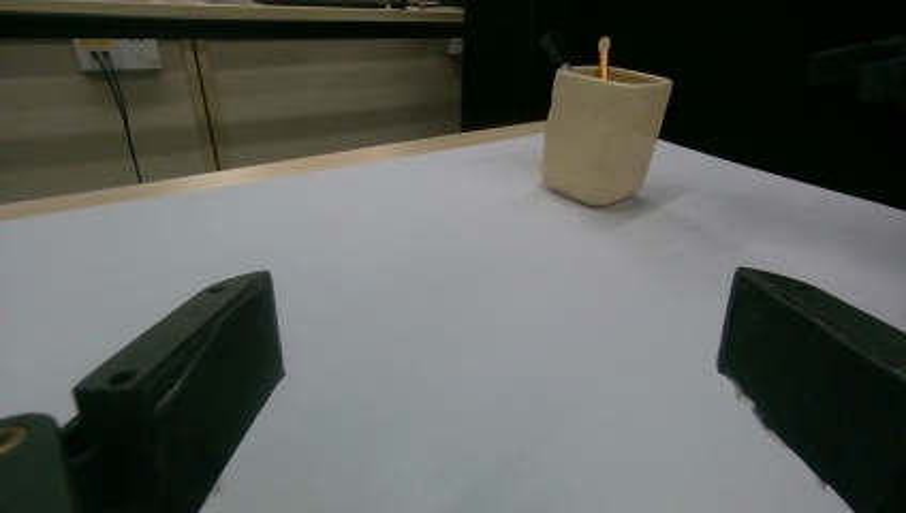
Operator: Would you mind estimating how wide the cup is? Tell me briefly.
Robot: About 0.095 m.
